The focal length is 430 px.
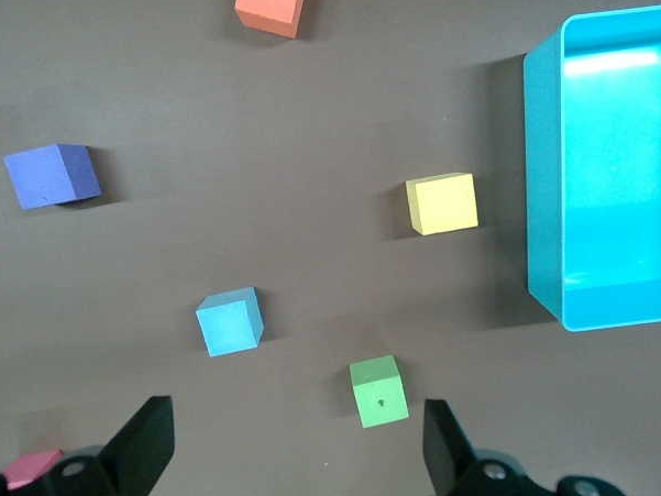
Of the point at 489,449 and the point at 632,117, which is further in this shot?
the point at 489,449

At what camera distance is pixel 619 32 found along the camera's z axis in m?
0.458

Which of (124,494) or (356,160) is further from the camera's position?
(356,160)

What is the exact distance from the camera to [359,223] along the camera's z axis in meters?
0.543

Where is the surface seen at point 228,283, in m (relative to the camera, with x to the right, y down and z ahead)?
(-0.133, 0.046, 0.556)

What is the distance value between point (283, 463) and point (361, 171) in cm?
43.0

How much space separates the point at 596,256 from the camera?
554 mm

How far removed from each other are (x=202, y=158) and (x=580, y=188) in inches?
18.68

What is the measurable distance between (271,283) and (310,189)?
0.433 feet

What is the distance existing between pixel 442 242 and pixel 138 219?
1.278 feet

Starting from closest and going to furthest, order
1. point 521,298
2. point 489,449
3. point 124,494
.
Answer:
point 124,494 → point 521,298 → point 489,449

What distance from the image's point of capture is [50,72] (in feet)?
1.645

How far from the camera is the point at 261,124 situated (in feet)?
1.696

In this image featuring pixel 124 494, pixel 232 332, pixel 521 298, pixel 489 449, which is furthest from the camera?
pixel 489 449

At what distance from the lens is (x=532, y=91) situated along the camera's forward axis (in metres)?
0.489

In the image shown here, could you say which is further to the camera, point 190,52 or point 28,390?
point 28,390

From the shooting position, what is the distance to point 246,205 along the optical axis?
1.758ft

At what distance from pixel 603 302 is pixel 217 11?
57.7 cm

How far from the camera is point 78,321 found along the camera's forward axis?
0.563m

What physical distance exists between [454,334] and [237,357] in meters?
0.297

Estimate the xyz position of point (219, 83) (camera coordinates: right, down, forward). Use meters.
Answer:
(-0.132, -0.196, 0.506)

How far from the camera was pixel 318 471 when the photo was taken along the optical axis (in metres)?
0.615

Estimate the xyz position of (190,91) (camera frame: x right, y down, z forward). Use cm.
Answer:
(-16.7, -18.6, 50.8)
